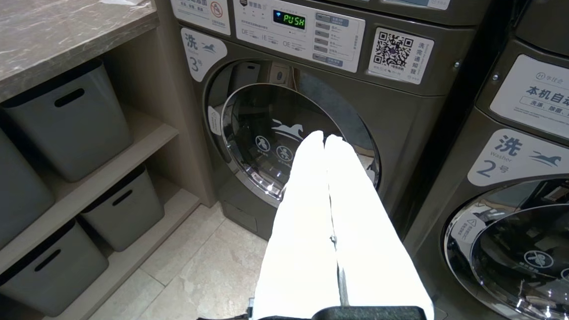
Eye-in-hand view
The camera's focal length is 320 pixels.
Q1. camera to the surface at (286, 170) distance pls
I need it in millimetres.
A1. roughly 960 mm

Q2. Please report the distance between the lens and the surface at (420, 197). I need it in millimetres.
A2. roughly 818 mm

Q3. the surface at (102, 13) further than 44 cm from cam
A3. yes

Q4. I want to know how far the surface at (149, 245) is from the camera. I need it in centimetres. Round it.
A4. roughly 128 cm

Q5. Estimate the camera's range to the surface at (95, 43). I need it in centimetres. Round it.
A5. roughly 78 cm

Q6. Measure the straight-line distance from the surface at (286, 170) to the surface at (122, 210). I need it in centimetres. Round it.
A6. roughly 61 cm

